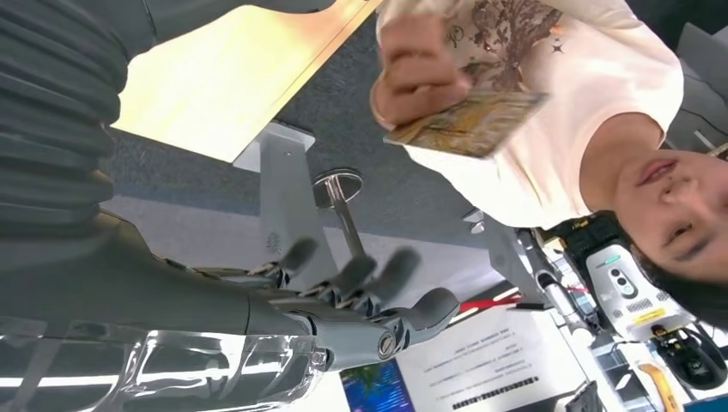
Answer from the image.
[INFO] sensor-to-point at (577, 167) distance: 56.4 centimeters.
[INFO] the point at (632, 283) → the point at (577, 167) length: 126.1 centimeters.
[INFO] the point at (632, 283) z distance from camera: 149.3 centimeters.
